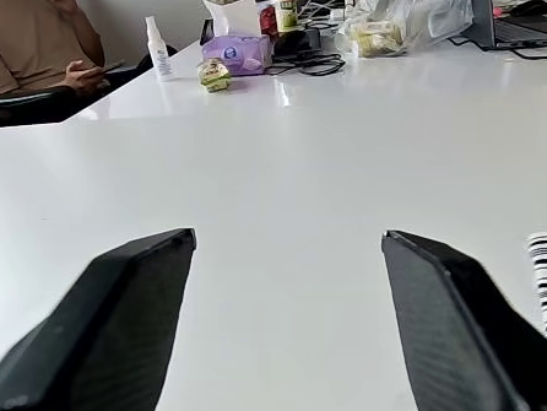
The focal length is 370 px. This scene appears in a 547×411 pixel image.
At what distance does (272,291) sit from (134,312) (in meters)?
0.168

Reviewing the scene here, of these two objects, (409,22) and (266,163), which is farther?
(409,22)

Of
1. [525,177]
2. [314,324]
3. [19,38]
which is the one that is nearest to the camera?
[314,324]

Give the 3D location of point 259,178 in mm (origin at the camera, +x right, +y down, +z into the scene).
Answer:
(-14, -26, 368)

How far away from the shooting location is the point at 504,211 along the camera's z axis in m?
0.262

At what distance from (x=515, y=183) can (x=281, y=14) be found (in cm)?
80.8

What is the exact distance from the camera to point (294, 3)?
924 mm

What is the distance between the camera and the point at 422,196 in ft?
0.978

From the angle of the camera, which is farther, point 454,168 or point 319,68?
point 319,68

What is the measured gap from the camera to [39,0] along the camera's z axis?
1169mm

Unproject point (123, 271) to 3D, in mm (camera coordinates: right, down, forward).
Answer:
(-28, 12, 71)

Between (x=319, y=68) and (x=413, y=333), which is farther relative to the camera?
(x=319, y=68)

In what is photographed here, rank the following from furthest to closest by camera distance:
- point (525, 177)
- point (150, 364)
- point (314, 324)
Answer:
point (525, 177), point (314, 324), point (150, 364)

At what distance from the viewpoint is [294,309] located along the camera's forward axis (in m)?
0.216

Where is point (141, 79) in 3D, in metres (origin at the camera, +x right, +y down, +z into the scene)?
(-0.279, -0.268, 0.829)

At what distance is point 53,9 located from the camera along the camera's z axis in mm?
1201

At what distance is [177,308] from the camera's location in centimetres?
9.1

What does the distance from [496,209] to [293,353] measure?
0.616ft

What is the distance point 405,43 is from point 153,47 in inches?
19.51

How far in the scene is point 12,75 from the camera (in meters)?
1.110

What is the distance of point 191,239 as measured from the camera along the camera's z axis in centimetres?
10.5

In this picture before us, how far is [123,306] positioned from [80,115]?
674 mm
